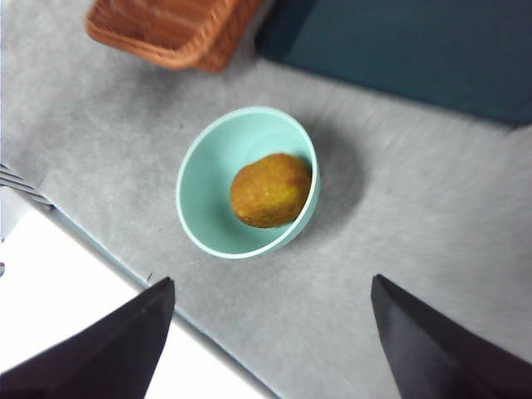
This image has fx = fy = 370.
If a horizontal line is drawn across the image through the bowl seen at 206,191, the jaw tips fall below it.
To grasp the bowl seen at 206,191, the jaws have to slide left.
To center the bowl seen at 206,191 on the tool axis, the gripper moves 5.9 cm left and 4.2 cm down.
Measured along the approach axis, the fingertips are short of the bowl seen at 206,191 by 20.7 cm.
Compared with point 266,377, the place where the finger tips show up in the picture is higher.
